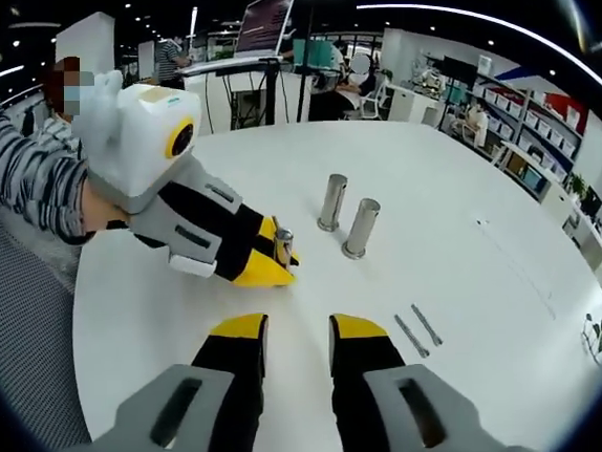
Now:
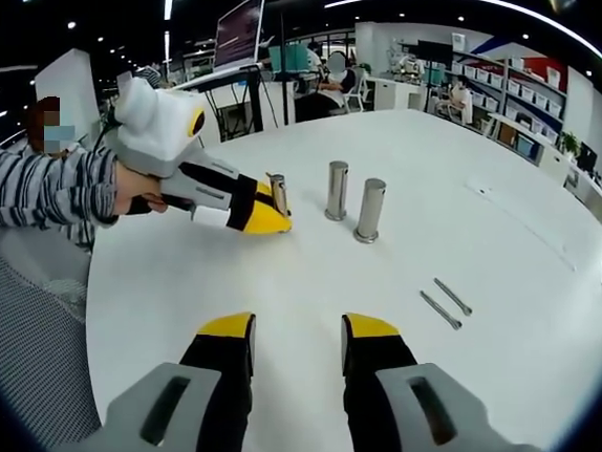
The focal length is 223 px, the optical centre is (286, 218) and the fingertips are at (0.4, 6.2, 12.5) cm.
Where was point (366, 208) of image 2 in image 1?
[357, 225]
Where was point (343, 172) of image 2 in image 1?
[341, 187]
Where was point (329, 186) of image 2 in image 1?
[326, 197]
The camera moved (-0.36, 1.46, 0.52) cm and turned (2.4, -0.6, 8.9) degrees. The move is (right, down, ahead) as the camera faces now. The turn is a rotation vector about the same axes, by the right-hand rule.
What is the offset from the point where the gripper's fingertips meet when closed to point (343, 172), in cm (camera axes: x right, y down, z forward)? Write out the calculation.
Same point in image 1: (341, 187)
Lens distortion: small
With the camera's turn undone = (341, 187) rotated by (-2.4, 0.6, -8.9) degrees = (338, 188)
Disparity in y = 188 − 172 = 16 px
Pixels from centre = 188 − 218 = -30 px
Depth = (focal length × move down − pixels from centre × move ahead) / disparity = (223 × 1.46 − (-30) × 0.52) / 16 = (325.58 − (-15.6)) / 16 = 341.18 / 16 = 21.3 cm
Right of the camera ≈ 5.7 cm
Down from the camera ≈ -4.5 cm
Offset = (right, down, depth) − fingertips = (5.7, -4.5, 21.3) − (0.4, 6.2, 12.5) = (5.3, -10.7, 8.8) cm
If I closed now, would that point be between the fingertips? no
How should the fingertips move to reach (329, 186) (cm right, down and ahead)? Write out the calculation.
Same point in image 1: (326, 197)
Lens distortion: small
With the camera's turn undone = (326, 197) rotated by (-2.4, 0.6, -8.9) degrees = (325, 200)
Disparity in y = 200 − 186 = 14 px
Pixels from centre = 200 − 218 = -18 px
Depth = (focal length × move down − pixels from centre × move ahead) / disparity = (223 × 1.46 − (-18) × 0.52) / 14 = (325.58 − (-9.36)) / 14 = 334.94 / 14 = 23.9 cm
Right of the camera ≈ 4.8 cm
Down from the camera ≈ -3.5 cm
Offset = (right, down, depth) − fingertips = (4.8, -3.5, 23.9) − (0.4, 6.2, 12.5) = (4.4, -9.7, 11.4) cm
If I closed now, would that point be between the fingertips? no
